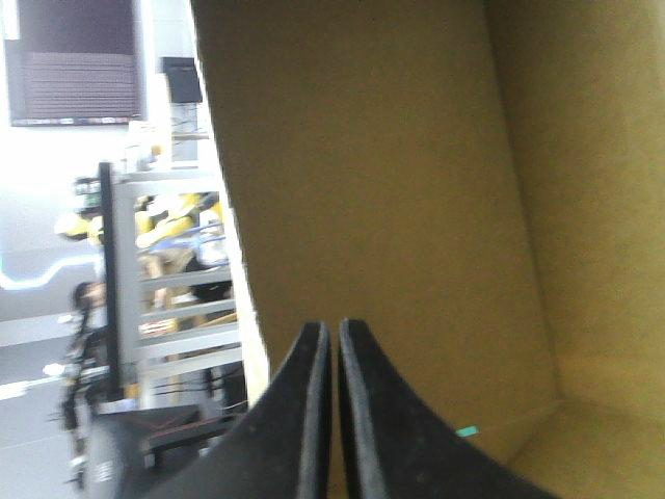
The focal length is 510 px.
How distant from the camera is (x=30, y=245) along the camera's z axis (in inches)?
173.17

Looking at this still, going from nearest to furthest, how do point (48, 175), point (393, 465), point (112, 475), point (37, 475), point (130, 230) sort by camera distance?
point (393, 465), point (112, 475), point (130, 230), point (37, 475), point (48, 175)

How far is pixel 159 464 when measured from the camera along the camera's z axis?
4.805 ft

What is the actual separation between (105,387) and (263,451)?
6.501 ft

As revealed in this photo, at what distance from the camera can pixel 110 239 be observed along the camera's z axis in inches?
72.92

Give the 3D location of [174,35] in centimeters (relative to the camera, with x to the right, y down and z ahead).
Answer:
(-153.9, -187.9, 516.6)

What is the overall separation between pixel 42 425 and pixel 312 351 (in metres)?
4.183

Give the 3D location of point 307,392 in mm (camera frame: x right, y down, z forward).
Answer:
(-4, 28, 85)

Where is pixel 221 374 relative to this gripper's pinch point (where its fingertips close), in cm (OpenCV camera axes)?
(-45.5, 61.2, 207.7)

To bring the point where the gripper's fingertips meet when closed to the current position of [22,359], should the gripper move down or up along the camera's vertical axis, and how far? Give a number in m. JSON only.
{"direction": "down", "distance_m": 1.015}

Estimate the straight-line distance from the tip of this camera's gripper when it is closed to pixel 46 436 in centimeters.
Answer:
409.3

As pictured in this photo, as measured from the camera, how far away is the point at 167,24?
16.817ft

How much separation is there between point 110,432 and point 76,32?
4.309m

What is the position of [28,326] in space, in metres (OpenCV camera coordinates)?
(-2.444, 0.842, 4.237)

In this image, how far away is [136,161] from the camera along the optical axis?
4.860m

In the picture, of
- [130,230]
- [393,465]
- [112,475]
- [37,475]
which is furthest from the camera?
[37,475]

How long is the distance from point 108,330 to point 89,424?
1.064 ft

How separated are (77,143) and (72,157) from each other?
0.138 meters

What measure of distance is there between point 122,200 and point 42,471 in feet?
7.740

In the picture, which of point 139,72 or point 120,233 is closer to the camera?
point 120,233

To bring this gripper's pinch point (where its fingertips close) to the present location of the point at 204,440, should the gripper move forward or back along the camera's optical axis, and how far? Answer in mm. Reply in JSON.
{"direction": "forward", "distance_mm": 1381}

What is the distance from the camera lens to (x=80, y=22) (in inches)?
187.21

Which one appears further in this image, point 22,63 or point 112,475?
point 22,63

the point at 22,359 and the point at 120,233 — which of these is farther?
the point at 22,359

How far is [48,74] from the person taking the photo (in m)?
4.678

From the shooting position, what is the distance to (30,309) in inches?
170.95

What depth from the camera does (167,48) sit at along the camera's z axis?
5.137 metres
